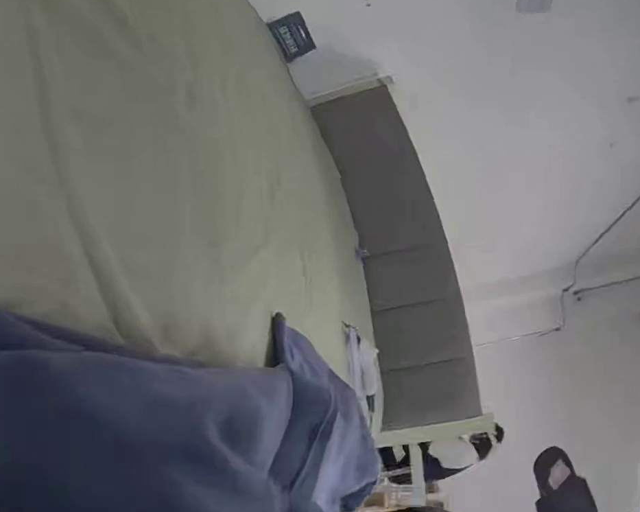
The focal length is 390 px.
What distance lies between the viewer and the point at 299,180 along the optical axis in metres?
0.642

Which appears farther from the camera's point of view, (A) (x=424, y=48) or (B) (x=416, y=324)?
(A) (x=424, y=48)

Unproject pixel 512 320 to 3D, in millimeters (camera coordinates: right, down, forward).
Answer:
(2580, 709, 4847)

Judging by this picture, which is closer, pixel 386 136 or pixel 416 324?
pixel 416 324

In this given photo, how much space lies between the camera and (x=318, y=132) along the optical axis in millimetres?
1258

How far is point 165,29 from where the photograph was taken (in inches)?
10.44

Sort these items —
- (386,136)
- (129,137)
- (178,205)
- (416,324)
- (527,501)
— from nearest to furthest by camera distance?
(129,137) < (178,205) < (416,324) < (386,136) < (527,501)

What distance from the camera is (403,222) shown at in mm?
1170

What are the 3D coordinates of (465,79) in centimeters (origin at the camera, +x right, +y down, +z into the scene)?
(64.3, -74.4, 152.0)

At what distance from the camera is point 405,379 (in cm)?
101.1

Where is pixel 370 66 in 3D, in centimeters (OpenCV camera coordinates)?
(22.4, -70.7, 138.7)

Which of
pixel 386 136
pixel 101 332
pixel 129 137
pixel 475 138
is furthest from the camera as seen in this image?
pixel 475 138

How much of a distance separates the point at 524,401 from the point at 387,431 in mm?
4250

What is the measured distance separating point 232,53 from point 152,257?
0.392 metres

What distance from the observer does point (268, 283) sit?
1.132ft

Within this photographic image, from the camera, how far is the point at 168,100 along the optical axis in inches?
9.18

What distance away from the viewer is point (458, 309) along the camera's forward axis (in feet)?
3.500

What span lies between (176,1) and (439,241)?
970 millimetres

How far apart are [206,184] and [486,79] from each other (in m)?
1.674

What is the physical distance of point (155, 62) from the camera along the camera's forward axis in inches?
9.06

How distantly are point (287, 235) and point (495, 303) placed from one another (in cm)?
513.5

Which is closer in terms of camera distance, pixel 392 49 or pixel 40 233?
pixel 40 233

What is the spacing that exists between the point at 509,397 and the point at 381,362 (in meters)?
4.207
